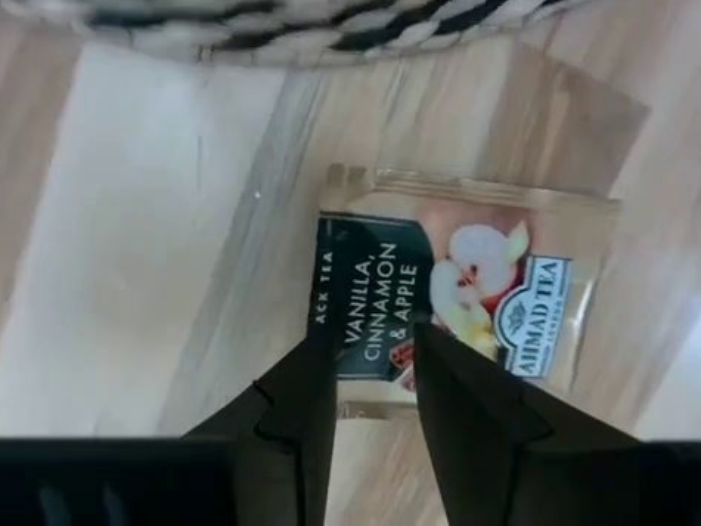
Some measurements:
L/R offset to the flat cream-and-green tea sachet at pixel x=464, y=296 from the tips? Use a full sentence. Seen from the wrist camera, the flat cream-and-green tea sachet at pixel x=464, y=296 is offset from the fingertips by 0.024 m to the right.
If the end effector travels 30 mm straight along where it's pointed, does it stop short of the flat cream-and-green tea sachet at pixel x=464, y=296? no
